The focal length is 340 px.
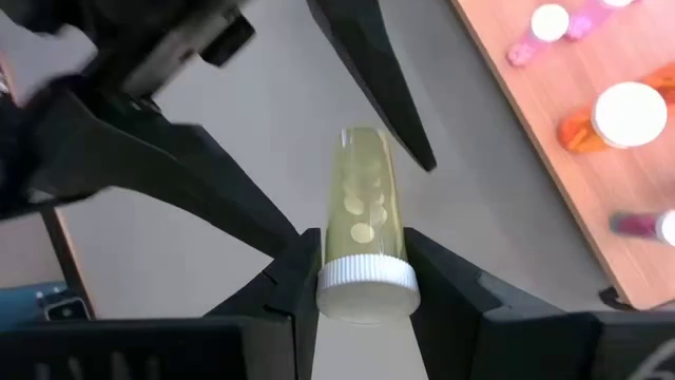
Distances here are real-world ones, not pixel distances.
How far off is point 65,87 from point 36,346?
91mm

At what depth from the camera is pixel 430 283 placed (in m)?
0.08

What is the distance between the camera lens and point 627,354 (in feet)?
0.12

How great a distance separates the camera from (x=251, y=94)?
399mm

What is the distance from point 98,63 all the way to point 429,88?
33.0 centimetres

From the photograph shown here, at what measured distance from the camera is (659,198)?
0.29 m

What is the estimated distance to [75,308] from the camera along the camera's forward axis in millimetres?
391

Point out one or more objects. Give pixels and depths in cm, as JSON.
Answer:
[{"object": "yellow-green medicine bottle", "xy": [363, 206], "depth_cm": 9.6}]

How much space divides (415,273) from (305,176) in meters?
0.30

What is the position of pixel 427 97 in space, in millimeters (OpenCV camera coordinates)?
(103, -101, 370)

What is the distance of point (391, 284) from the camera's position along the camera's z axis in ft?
0.26

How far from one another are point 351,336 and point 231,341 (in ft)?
1.19

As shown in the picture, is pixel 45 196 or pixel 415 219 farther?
pixel 415 219

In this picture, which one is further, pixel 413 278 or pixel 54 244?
pixel 54 244

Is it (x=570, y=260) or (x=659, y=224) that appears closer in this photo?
(x=659, y=224)

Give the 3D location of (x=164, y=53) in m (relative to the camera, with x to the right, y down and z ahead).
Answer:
(-0.054, -0.044, 0.109)

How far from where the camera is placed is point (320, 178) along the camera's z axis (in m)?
0.38

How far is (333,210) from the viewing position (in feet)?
0.33
